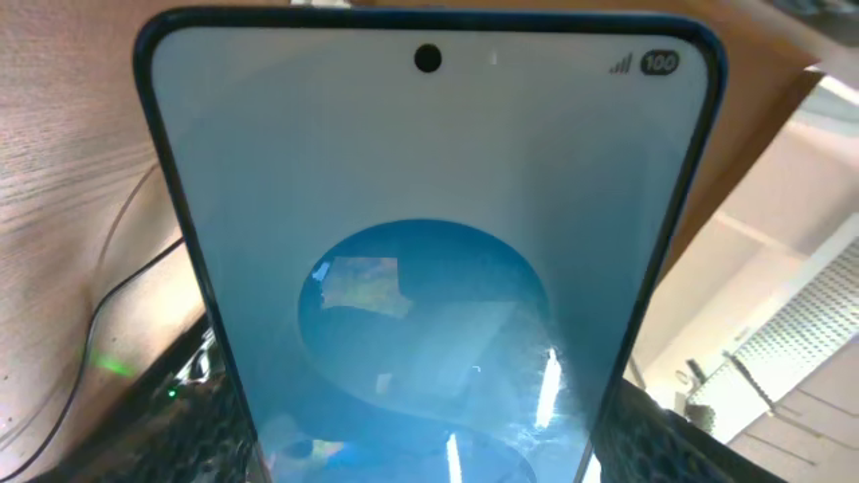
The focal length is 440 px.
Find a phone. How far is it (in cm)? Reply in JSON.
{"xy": [427, 161], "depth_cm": 6.5}
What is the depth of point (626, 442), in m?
0.083
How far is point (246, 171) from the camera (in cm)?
6.6
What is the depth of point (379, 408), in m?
0.088
